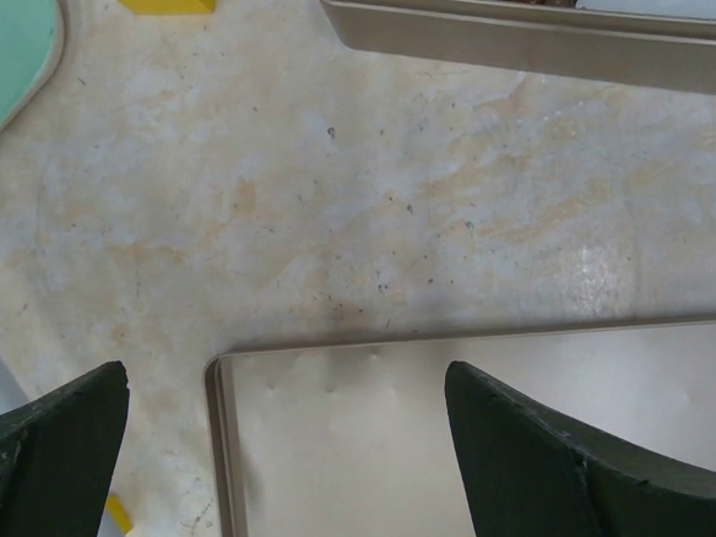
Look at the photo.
> Project the fingertip-to-tray at (341, 502) vector onto the approach axis: how long is it? Write numbers in words.
Two centimetres.
